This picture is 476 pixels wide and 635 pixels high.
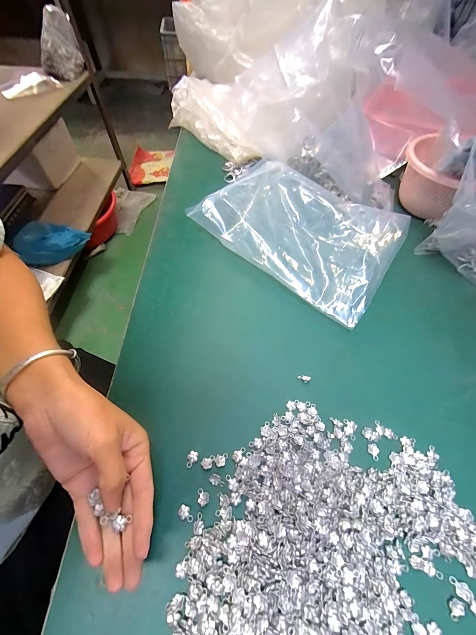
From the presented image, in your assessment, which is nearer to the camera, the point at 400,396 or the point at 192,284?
the point at 400,396

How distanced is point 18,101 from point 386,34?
1.261 m

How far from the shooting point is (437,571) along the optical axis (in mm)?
222

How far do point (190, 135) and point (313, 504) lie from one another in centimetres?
71.8

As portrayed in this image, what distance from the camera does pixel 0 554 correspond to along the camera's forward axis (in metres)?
0.279

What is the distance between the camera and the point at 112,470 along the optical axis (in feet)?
0.628

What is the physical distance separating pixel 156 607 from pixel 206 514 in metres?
0.067

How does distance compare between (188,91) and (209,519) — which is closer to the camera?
(209,519)

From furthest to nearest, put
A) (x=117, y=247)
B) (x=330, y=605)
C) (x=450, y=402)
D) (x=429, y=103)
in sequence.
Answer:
(x=117, y=247) > (x=429, y=103) > (x=450, y=402) > (x=330, y=605)

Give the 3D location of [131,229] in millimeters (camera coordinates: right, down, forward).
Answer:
(-592, -487, 1482)

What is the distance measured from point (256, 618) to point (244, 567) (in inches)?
1.14

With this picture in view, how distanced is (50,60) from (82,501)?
5.243 feet

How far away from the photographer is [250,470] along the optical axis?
0.832 feet

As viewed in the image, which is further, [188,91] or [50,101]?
[50,101]

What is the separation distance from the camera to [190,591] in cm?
20.8

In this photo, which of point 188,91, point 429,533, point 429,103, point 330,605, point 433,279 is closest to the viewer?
point 330,605

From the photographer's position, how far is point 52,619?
0.202 meters

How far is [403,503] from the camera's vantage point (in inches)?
9.44

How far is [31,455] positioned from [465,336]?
515mm

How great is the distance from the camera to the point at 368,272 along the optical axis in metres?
0.341

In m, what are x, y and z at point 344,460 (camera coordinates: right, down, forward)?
(0.105, 0.140, 0.262)

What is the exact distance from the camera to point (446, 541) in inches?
9.03

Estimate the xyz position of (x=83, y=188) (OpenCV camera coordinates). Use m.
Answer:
(-0.792, -0.662, 1.368)
